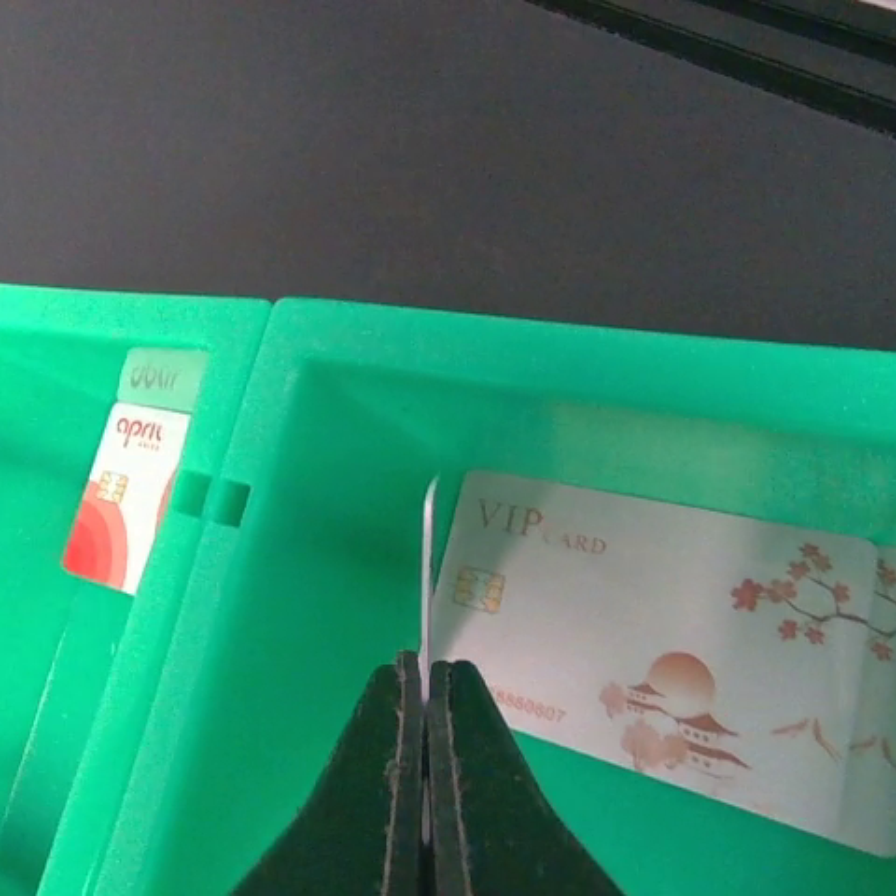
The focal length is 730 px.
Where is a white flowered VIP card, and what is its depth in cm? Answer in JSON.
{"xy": [695, 648], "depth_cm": 14.6}
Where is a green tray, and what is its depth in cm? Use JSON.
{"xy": [155, 784], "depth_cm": 10.6}
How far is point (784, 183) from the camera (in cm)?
17.3
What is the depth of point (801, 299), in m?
0.164
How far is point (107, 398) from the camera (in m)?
0.226
